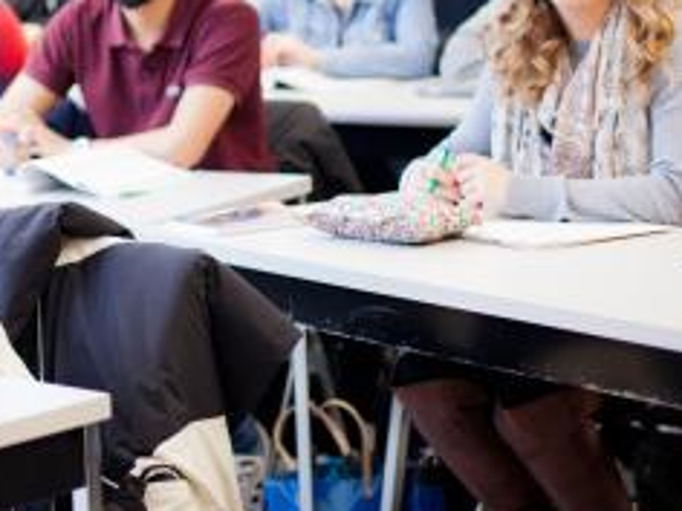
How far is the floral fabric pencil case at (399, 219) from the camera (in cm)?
386.3
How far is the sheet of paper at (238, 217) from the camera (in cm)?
417.2
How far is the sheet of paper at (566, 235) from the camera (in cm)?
387.0
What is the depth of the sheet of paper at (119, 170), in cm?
459.4
